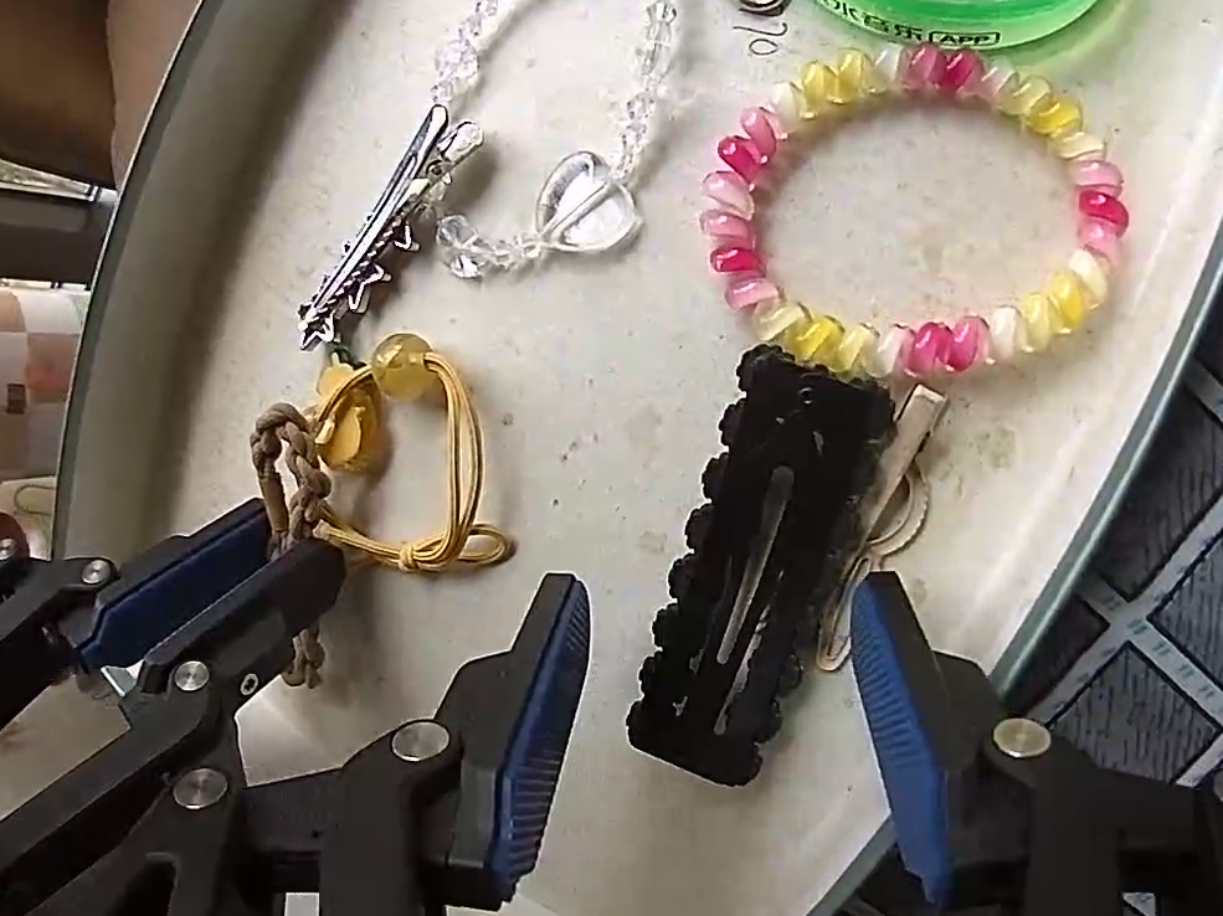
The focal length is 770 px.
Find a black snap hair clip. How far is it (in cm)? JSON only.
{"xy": [772, 550], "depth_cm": 13.2}
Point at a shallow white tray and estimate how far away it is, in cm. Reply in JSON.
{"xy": [1209, 251], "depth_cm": 9.4}
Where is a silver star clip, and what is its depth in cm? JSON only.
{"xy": [383, 233], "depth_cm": 14.6}
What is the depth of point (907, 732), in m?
0.085
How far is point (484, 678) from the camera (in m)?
0.090
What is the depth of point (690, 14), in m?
0.136
